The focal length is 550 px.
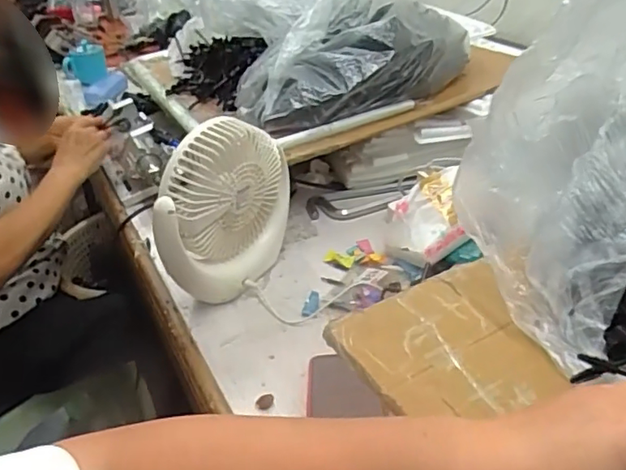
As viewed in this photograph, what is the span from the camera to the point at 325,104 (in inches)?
31.84

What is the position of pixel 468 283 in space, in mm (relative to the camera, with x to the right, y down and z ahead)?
(141, 44, 495)

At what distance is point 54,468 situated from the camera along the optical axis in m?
0.31

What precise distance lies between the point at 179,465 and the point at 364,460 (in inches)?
4.18

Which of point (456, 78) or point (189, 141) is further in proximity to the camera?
point (456, 78)

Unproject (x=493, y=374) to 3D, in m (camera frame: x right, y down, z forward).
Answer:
(0.132, 0.102, 0.401)

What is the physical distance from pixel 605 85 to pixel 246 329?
0.46m

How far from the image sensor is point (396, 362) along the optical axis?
42.1 cm

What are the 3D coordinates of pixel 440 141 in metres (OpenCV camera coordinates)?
(0.214, -0.157, 0.903)

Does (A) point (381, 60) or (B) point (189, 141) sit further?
(A) point (381, 60)

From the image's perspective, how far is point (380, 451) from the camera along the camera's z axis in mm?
305

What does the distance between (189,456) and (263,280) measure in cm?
40.7

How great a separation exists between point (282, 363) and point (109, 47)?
68.08 inches

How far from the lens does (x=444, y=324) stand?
0.45 meters

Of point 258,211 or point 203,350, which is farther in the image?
point 258,211

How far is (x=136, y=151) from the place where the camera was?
92.1 centimetres

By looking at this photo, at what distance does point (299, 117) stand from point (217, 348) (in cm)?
35.7

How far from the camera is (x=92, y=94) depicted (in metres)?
1.40

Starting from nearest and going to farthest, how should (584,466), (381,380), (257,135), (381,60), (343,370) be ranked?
(584,466) < (381,380) < (343,370) < (257,135) < (381,60)

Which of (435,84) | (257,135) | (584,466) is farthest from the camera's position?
(435,84)

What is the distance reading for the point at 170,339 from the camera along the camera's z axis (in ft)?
2.14

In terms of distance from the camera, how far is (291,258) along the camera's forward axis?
30.59 inches

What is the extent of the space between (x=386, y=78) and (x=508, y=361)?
526 millimetres
